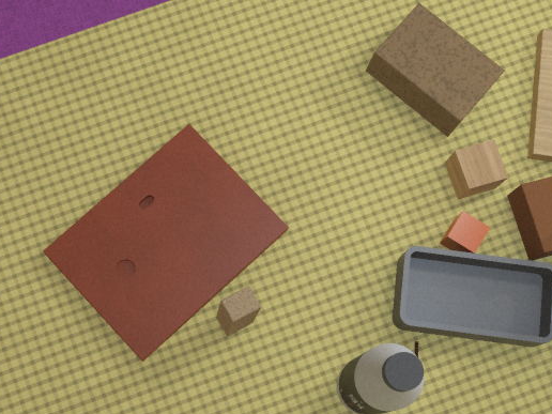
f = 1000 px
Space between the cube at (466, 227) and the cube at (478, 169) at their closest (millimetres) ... 19 mm
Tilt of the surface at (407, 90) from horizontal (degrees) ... 90 degrees
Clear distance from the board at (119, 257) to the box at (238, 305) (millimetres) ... 15 mm
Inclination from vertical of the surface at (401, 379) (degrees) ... 90 degrees
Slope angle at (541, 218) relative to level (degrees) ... 0 degrees
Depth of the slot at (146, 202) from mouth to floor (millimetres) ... 7 mm
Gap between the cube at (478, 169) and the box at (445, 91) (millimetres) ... 23 mm
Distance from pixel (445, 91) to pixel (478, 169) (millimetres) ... 80 mm
